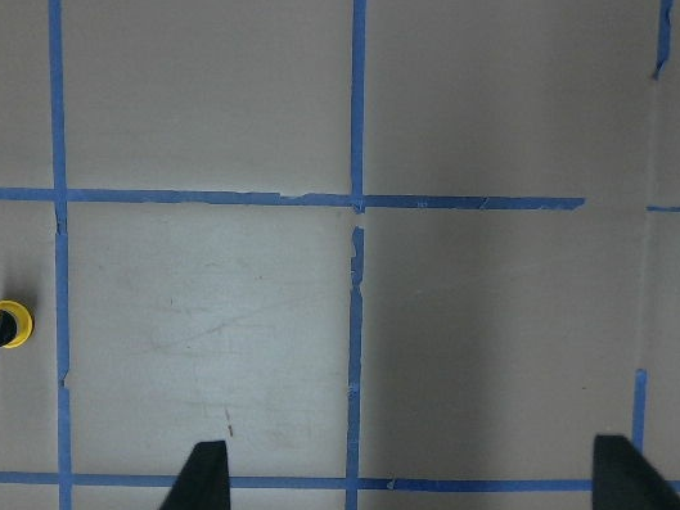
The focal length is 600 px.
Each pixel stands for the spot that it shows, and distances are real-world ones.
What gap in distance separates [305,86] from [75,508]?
40.2 cm

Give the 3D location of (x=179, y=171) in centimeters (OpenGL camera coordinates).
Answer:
(-13.0, 6.8, -48.4)

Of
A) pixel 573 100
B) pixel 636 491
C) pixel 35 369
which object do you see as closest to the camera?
pixel 636 491

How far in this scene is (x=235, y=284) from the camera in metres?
0.494

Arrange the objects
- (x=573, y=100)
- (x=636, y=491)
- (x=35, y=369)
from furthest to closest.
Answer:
(x=35, y=369) → (x=573, y=100) → (x=636, y=491)

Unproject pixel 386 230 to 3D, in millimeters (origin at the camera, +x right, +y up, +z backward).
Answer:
(38, 20, -487)

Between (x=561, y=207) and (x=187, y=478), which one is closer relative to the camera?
(x=187, y=478)

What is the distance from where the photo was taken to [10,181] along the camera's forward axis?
48.7 cm

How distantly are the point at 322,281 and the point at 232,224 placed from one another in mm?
87

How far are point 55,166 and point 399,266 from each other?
11.37 inches

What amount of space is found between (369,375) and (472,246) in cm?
13.8

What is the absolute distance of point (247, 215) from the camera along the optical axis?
0.487 m

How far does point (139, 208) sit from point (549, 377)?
0.366 metres

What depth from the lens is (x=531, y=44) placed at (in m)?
0.468

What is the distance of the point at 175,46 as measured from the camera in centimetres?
47.3

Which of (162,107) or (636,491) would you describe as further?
(162,107)

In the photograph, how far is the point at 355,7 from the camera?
467 millimetres

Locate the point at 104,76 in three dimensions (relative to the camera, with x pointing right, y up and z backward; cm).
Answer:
(-18.7, 14.2, -47.7)

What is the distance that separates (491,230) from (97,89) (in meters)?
0.337

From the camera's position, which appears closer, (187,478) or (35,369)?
(187,478)

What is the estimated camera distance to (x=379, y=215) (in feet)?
1.592

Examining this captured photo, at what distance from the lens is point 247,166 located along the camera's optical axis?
48.3 cm

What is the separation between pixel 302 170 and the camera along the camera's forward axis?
1.583 ft
